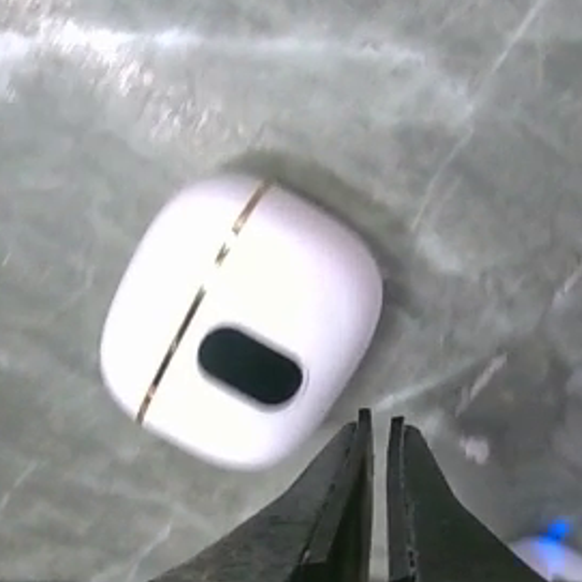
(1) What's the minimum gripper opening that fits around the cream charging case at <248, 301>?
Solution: ~43 millimeters
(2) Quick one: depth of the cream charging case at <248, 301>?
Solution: ~145 millimeters
